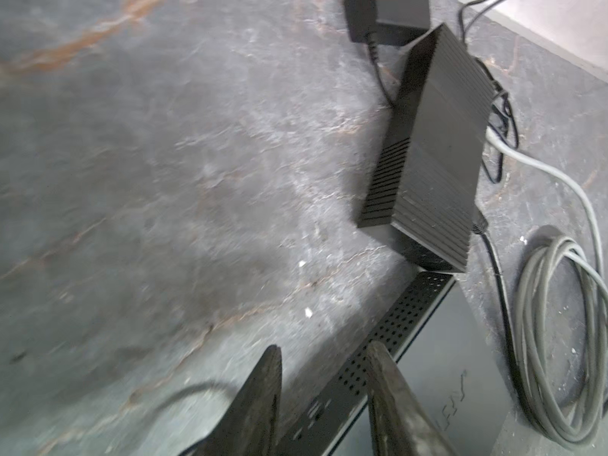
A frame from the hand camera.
Prompt: Is it the counter at x=158, y=177 or the switch at x=445, y=355 that's farther from the camera?
Response: When the counter at x=158, y=177 and the switch at x=445, y=355 are compared by camera distance, the farther is the switch.

Prompt: Is it the spot at pixel x=431, y=345 or the spot at pixel x=98, y=361 that's farther from the camera?
Response: When the spot at pixel x=431, y=345 and the spot at pixel x=98, y=361 are compared by camera distance, the farther is the spot at pixel x=431, y=345.

Prompt: Is it the spot at pixel x=74, y=304 or the spot at pixel x=334, y=331 that's farther from the camera?
Response: When the spot at pixel x=74, y=304 and the spot at pixel x=334, y=331 are compared by camera distance, the farther is the spot at pixel x=334, y=331.

